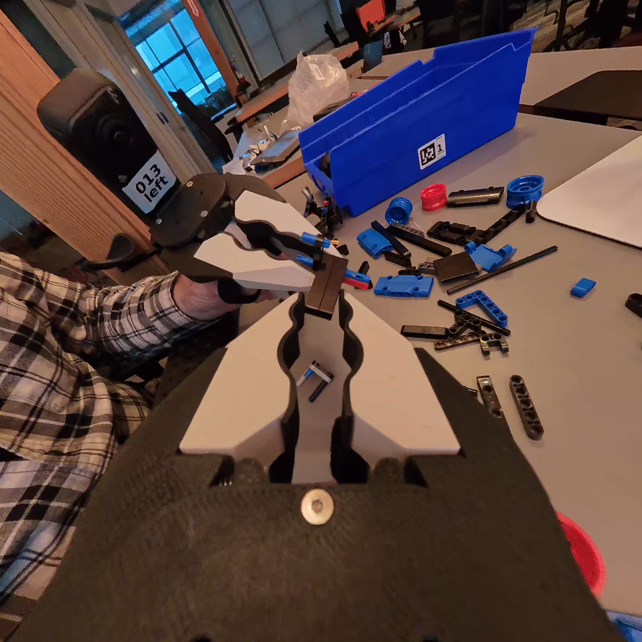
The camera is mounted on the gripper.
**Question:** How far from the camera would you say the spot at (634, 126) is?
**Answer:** 30.6 cm.

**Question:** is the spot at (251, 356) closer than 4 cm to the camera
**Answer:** No.

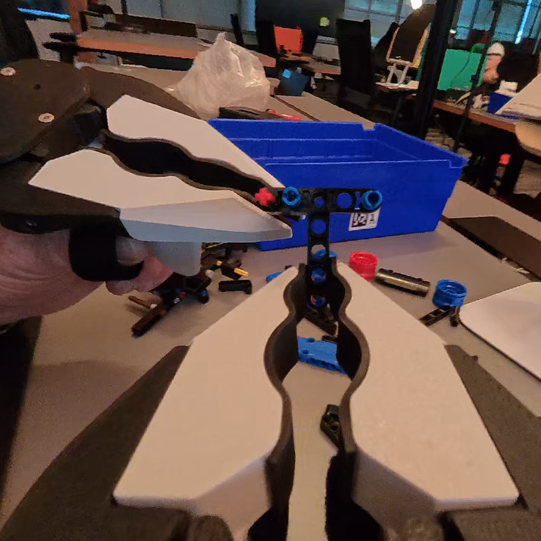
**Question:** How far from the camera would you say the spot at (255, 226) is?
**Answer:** 16.5 cm.

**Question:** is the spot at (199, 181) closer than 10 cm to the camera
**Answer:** No.

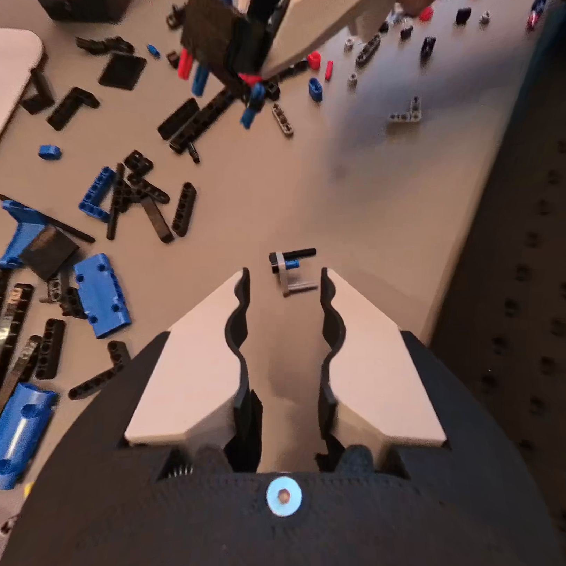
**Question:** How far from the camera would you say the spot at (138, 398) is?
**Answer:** 6.9 cm.

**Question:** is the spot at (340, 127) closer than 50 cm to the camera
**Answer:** Yes.

